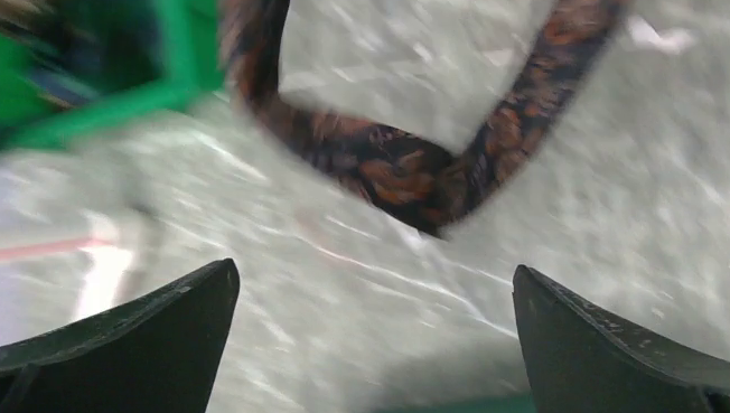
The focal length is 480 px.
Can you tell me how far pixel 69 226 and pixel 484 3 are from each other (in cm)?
32.6

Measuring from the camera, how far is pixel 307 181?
355 mm

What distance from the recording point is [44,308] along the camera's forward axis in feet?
1.636

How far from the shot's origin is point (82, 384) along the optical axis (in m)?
0.079

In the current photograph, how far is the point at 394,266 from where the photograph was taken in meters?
0.328

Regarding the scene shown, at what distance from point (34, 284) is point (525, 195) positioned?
0.490 m

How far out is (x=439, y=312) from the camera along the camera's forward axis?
316mm

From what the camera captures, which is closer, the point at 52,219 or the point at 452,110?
the point at 452,110

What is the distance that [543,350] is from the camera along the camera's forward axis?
11.8cm

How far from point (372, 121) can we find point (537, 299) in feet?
0.733

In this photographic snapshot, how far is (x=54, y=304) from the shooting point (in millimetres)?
491

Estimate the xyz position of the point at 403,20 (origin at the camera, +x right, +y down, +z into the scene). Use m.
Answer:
(0.026, -0.121, 0.316)

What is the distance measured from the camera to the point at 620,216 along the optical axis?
26.5cm

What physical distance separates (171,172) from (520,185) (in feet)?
0.929

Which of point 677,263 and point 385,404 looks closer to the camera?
point 677,263

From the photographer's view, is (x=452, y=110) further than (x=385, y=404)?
No

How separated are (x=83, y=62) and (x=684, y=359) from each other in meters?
0.424

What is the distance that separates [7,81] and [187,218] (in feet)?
0.664

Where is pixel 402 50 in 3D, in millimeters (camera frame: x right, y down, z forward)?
(25, -102, 318)

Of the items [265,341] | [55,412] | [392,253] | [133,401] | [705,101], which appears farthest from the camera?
[265,341]

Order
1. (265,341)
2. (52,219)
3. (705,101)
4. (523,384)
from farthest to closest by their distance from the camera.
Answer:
(52,219) → (265,341) → (523,384) → (705,101)

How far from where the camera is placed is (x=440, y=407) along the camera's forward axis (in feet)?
1.001

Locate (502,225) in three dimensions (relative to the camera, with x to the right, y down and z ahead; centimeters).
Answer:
(8.5, 1.2, 29.5)
